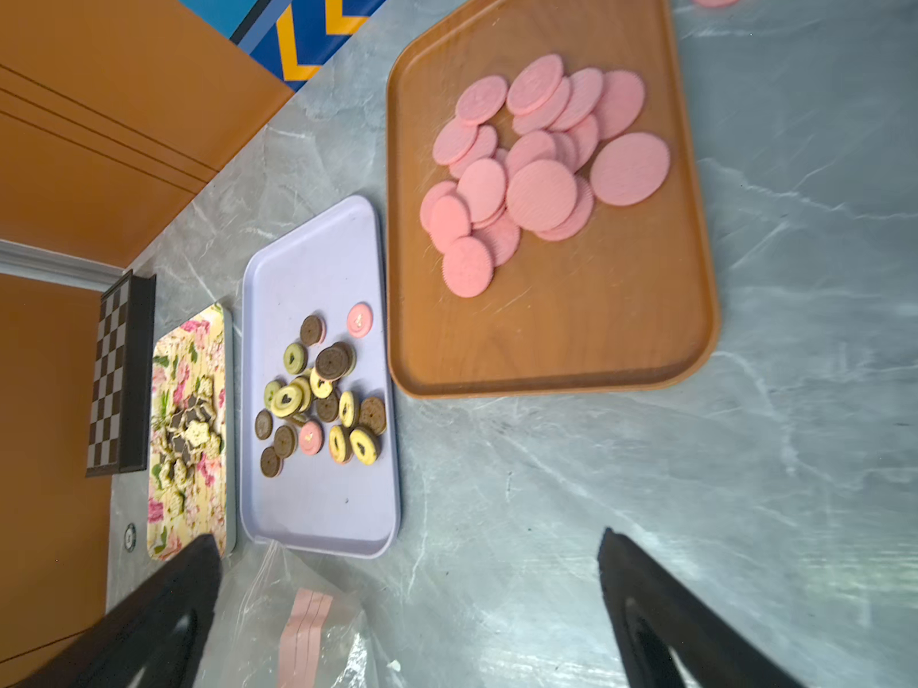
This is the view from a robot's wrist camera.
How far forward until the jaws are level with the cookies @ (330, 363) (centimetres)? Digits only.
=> 24.6
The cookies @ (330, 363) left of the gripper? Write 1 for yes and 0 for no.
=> 1
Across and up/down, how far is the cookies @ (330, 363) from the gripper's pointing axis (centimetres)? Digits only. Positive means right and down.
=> (-7.7, 9.3)
